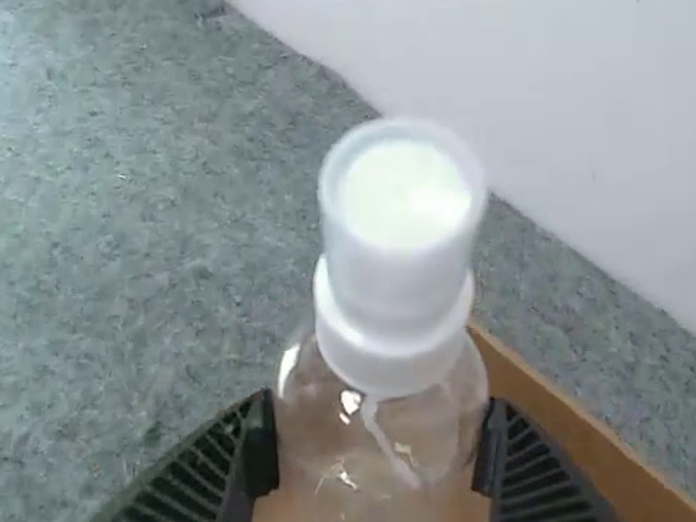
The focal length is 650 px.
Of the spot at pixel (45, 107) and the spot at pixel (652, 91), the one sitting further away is the spot at pixel (45, 107).
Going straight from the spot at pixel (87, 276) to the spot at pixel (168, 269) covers 0.036 metres.
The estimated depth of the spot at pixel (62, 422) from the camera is 0.256 metres.
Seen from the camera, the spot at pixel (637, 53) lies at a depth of 0.293 metres.
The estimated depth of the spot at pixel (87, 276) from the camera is 0.296 metres.
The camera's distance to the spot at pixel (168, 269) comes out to 0.307 metres.
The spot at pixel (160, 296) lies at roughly 0.297 metres from the camera.
